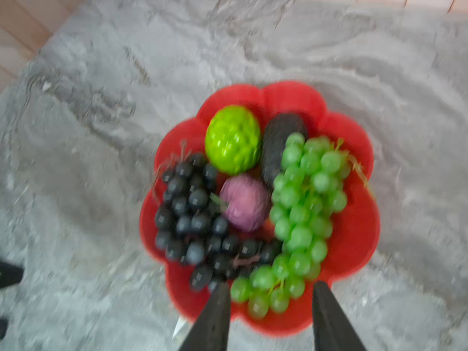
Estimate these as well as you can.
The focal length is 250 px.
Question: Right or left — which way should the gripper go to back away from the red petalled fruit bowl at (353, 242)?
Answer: Left

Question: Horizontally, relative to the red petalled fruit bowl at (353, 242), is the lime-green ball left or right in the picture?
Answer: Left

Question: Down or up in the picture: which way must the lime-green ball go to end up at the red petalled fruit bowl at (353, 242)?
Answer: Down

